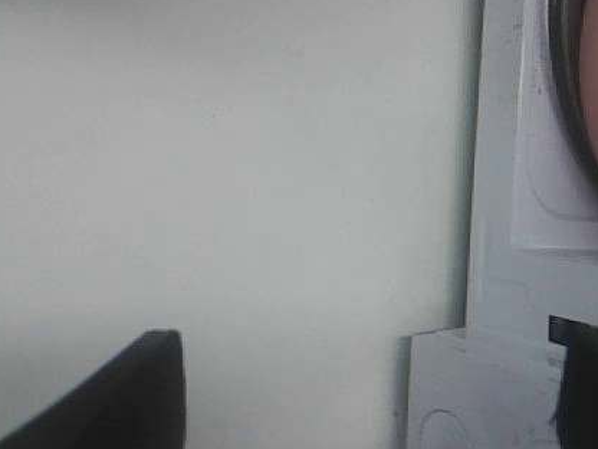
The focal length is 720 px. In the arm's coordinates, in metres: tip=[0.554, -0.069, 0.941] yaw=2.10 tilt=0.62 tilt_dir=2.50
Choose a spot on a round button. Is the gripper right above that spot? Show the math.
Round button: at (446, 448)
Where the gripper would land: (85, 215)
Gap right in the picture ≈ 0.137 m
Gap up in the picture ≈ -0.109 m
Picture right, in the arm's axes = (cos(yaw), sin(yaw)) = (cos(2.10), sin(2.10)) = (-0.505, 0.863)
Picture up, in the arm's axes = (-sin(yaw), cos(yaw)) = (-0.863, -0.505)
Move = gap right × picture right + gap up × picture up = 0.137 × (-0.505, 0.863) + (-0.109) × (-0.863, -0.505) = (0.025, 0.173) m
Goal = tip + move = (0.554, -0.069) + (0.025, 0.173) = (0.579, 0.104) m
Distance to move = √(0.025² + 0.173²) = 0.175 m
Lined up (within 0.02 m)? 0.175 ≥ 0.02, so no
